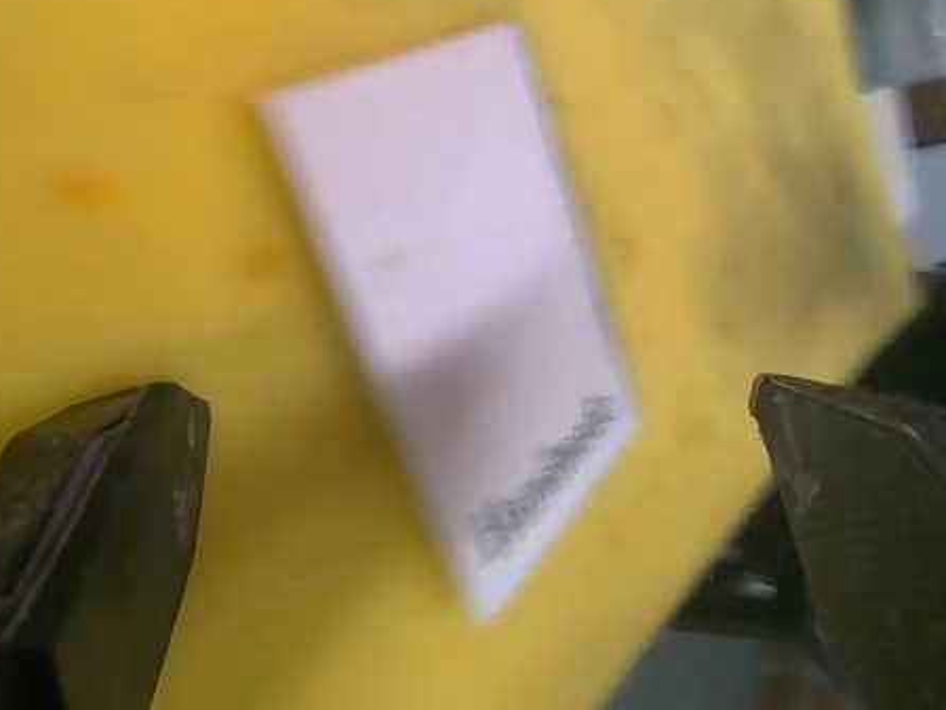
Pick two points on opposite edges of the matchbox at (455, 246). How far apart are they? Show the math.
Actual span ≈ 8.0 cm
Edges: (386, 61), (562, 531)
Apparent span = √((562 − 386)² + (531 − 61)²) = 502 px
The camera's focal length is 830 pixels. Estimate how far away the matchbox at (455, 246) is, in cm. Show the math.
Distance = focal length × actual span / apparent span = 830 × 8.0 / 502 = 13.2 cm
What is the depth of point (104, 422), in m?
0.076
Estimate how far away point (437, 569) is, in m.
0.116
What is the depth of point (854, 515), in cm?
8.0
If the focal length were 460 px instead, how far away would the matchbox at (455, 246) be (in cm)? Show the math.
Distance = focal length × actual span / apparent span = 460 × 8.0 / 502 = 7.3 cm
